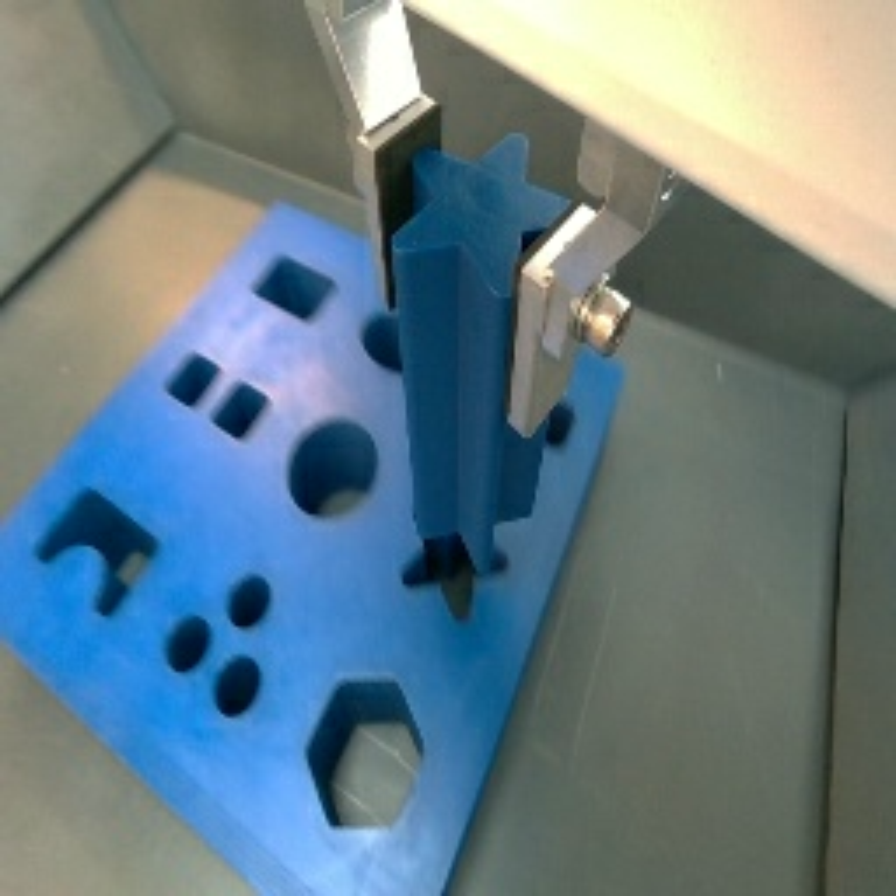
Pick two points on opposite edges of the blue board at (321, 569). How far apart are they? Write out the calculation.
Actual size ≈ 22.2 cm
Edge pixels: (75, 445), (519, 670)
Size in the image = √((519 − 75)² + (670 − 445)²) = 498 px
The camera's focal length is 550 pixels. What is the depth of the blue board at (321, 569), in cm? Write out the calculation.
Distance = focal length × actual size / size in the image = 550 × 22.2 / 498 = 24.5 cm
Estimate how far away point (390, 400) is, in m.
0.271
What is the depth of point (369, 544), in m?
0.237
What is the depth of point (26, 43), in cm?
38.9
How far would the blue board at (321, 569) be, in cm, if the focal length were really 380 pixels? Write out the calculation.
Distance = focal length × actual size / size in the image = 380 × 22.2 / 498 = 16.9 cm
